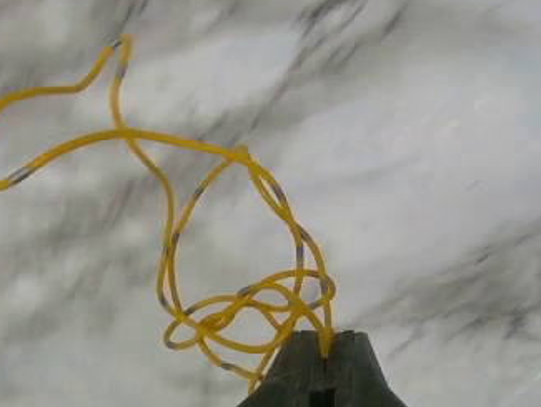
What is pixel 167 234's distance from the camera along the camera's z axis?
22.2 centimetres

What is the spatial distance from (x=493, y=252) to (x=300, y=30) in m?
0.098

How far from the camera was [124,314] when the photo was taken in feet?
0.730

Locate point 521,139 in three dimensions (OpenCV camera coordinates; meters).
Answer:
(0.084, -0.022, 0.214)

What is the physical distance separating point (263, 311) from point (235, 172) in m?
0.047

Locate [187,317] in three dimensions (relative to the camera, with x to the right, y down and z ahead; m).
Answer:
(-0.027, 0.038, 0.221)

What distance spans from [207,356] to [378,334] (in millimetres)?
58

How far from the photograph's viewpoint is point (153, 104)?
22.4 cm

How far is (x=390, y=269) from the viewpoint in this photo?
8.51 inches

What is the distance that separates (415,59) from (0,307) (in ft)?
0.524

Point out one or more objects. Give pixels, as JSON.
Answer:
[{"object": "yellow cable", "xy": [182, 194]}]

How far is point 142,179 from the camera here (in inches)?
8.79

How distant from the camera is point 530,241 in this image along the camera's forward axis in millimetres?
213

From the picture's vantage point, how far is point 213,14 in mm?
223

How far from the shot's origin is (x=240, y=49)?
222 millimetres
